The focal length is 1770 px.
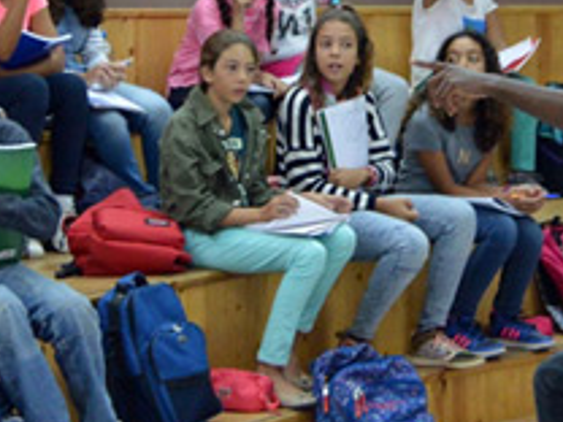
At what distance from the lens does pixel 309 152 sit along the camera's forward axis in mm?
5666

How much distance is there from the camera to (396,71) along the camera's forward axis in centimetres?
710

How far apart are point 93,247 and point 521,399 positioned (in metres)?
1.66

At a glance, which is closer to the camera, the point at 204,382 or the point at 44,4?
the point at 204,382

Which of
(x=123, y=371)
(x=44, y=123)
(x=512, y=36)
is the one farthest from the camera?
(x=512, y=36)

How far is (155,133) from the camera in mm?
5850

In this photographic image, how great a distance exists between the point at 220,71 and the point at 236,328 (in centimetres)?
75

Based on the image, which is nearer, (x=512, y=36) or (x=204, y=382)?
(x=204, y=382)

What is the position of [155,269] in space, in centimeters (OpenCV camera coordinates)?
(-35, 16, 495)

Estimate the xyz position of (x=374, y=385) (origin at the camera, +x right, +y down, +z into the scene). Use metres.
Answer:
(0.26, 0.49, 4.96)

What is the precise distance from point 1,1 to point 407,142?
143 centimetres

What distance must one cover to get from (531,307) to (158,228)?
66.6 inches

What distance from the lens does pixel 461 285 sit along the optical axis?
5730 mm

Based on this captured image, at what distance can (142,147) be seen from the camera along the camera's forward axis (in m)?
5.90

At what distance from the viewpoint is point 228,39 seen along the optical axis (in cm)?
520

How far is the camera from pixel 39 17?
5506 mm

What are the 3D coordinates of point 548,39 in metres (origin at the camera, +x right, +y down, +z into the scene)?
(1.14, -0.74, 7.55)

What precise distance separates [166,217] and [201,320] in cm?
31

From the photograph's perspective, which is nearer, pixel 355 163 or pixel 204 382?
pixel 204 382

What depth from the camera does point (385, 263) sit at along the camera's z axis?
5302 mm

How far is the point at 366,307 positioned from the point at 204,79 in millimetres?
841

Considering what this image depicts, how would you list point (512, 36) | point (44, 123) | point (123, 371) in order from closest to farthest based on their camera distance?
point (123, 371), point (44, 123), point (512, 36)

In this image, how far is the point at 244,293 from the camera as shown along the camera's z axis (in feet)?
16.9
